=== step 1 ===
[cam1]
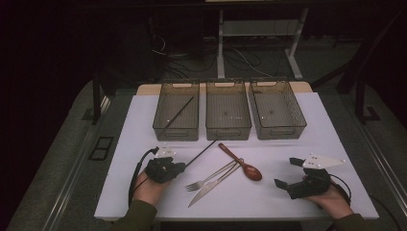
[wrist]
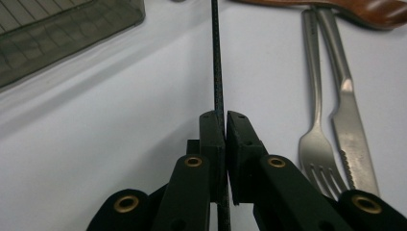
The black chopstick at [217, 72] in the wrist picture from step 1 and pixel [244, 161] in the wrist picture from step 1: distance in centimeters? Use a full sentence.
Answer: The Euclidean distance from the black chopstick at [217, 72] in the wrist picture from step 1 to pixel [244, 161] in the wrist picture from step 1 measures 7.1cm.
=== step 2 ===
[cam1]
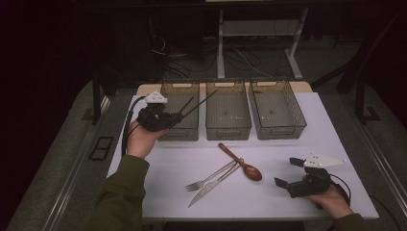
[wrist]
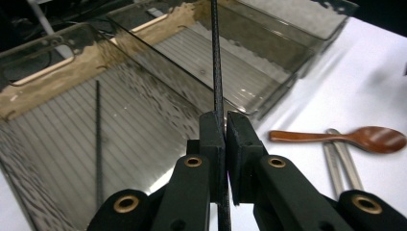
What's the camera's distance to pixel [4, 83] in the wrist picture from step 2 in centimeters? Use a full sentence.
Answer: The camera sees pixel [4, 83] in the wrist picture from step 2 at a depth of 26.0cm.
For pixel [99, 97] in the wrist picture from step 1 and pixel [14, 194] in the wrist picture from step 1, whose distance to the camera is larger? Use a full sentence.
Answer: Of pixel [99, 97] in the wrist picture from step 1 and pixel [14, 194] in the wrist picture from step 1, the camera is farther from pixel [99, 97] in the wrist picture from step 1.
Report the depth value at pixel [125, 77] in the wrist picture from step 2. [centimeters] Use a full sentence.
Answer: The estimated depth of pixel [125, 77] in the wrist picture from step 2 from the camera is 30.5cm.
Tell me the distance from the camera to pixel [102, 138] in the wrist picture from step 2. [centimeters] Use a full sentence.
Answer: Seen from the camera, pixel [102, 138] in the wrist picture from step 2 lies at a depth of 26.7cm.
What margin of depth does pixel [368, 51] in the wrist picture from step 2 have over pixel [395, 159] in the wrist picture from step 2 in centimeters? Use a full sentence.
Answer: Depth-wise, pixel [368, 51] in the wrist picture from step 2 exceeds pixel [395, 159] in the wrist picture from step 2 by 13.4cm.
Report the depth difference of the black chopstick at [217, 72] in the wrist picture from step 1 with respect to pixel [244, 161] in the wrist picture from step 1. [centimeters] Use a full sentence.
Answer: The black chopstick at [217, 72] in the wrist picture from step 1 is more remote from the camera than pixel [244, 161] in the wrist picture from step 1 by 5.5cm.
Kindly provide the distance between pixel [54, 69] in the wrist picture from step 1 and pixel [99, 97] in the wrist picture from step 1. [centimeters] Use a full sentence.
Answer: The straight-line distance between pixel [54, 69] in the wrist picture from step 1 and pixel [99, 97] in the wrist picture from step 1 is 4.1cm.
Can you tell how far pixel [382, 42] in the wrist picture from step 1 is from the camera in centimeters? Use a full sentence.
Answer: Measured from the camera, pixel [382, 42] in the wrist picture from step 1 is 20.0cm away.
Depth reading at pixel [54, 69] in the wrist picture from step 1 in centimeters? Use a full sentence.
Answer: The depth at pixel [54, 69] in the wrist picture from step 1 is 14.5cm.
